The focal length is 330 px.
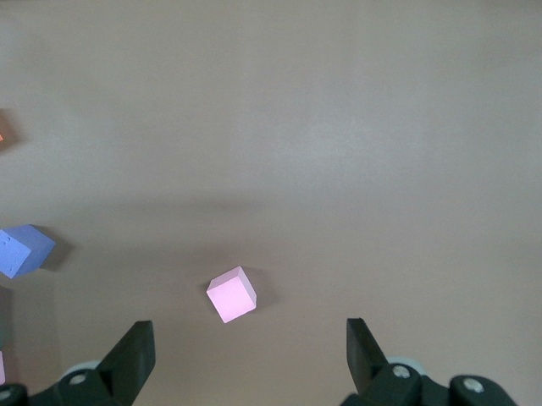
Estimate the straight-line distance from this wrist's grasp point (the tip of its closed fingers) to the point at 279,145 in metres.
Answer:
0.439

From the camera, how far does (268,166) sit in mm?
575

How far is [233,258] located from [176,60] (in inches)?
14.10

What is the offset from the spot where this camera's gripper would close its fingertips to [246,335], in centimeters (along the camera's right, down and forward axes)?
(-3.9, 18.3, 44.0)

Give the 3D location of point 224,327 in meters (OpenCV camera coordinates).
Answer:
(-0.089, 0.228, 0.603)

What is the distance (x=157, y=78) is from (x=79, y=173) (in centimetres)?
21.8

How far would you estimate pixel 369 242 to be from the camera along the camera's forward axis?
587 millimetres

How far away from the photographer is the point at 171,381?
0.613 metres

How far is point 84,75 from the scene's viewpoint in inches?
22.09

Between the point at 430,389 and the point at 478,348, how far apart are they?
0.640 meters

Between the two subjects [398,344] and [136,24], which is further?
[398,344]

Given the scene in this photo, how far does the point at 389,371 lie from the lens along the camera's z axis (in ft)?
0.348

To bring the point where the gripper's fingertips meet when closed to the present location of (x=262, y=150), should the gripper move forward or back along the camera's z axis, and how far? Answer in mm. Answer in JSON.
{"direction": "forward", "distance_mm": 408}

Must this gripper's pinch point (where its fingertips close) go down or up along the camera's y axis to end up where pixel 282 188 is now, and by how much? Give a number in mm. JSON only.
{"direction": "up", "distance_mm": 88}

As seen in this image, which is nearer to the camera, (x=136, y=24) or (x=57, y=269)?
(x=136, y=24)

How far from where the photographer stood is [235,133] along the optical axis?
0.570 metres

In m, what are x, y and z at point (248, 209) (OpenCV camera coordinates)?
(-0.043, 0.009, 0.582)

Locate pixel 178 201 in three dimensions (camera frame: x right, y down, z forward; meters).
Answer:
(-0.168, -0.005, 0.581)

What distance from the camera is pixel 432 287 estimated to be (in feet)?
1.950

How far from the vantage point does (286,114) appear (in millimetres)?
566

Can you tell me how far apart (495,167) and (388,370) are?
598 millimetres

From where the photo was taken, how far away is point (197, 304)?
0.599m

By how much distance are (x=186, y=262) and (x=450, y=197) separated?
485mm

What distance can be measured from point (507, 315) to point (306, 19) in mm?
642
